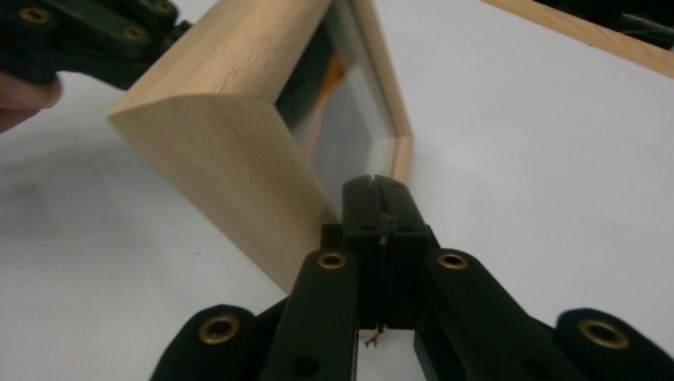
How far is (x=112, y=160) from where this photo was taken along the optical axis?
213 millimetres

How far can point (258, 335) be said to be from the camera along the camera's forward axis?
5.7 cm

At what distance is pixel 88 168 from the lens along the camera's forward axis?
0.21m

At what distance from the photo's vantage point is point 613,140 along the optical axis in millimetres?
231

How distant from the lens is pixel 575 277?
16.9 centimetres

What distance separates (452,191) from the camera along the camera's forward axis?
0.663ft

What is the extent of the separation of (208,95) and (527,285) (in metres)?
0.17

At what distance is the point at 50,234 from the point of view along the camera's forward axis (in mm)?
181

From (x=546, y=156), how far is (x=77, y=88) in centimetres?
33.3

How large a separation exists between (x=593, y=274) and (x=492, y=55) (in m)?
0.20

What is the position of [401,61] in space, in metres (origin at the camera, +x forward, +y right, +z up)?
(0.287, 0.053, 0.107)

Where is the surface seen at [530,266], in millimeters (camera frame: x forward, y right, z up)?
(173, 97, -38)

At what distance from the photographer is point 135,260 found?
0.17 metres

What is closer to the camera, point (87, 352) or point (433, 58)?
point (87, 352)

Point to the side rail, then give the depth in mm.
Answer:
[215, 135], 68 mm

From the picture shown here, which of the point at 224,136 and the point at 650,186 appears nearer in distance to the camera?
the point at 224,136

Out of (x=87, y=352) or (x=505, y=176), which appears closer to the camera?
(x=87, y=352)

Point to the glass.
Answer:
(351,119)

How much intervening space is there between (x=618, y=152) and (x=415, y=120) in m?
0.13
